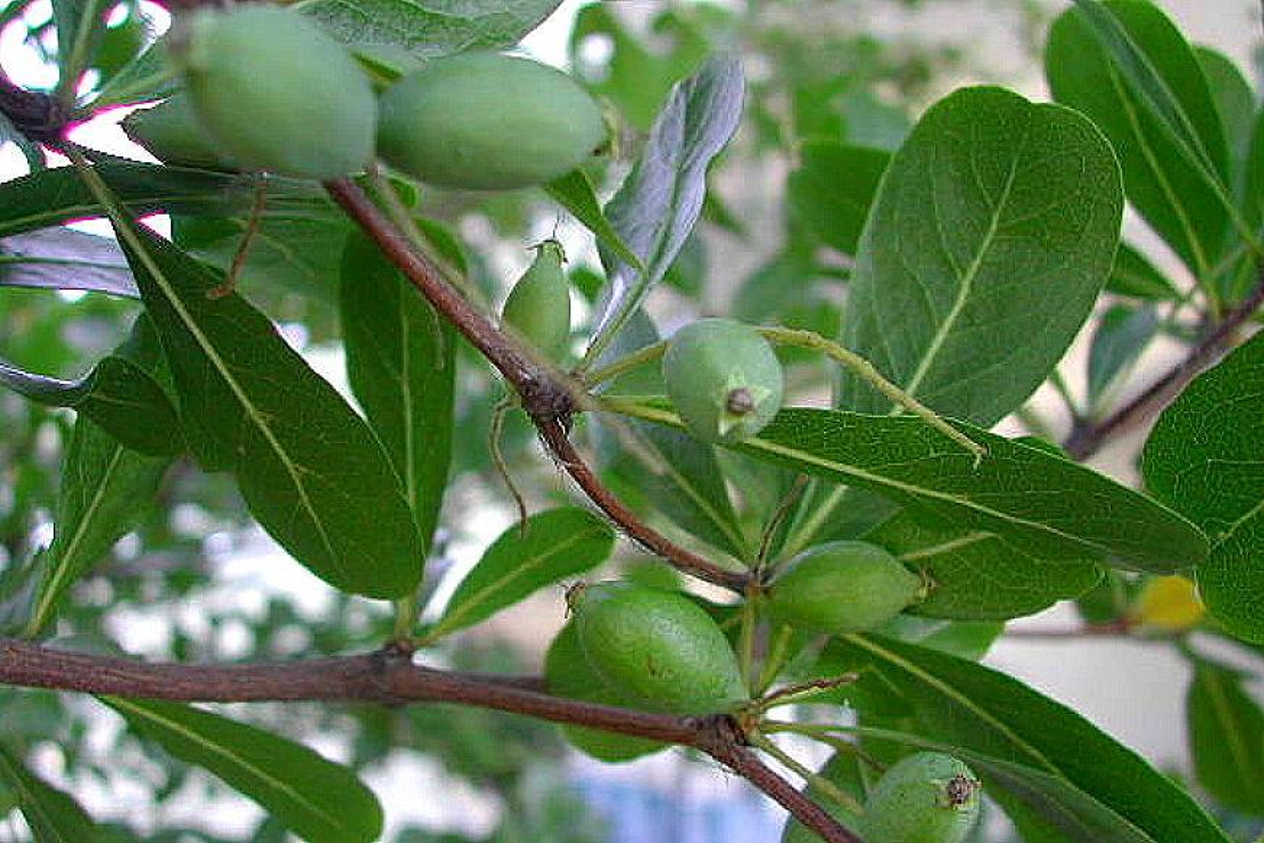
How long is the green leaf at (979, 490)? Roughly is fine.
5 cm

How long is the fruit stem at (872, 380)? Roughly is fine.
2 cm

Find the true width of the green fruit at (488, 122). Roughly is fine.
1 cm

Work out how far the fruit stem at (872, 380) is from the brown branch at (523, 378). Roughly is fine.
3 cm

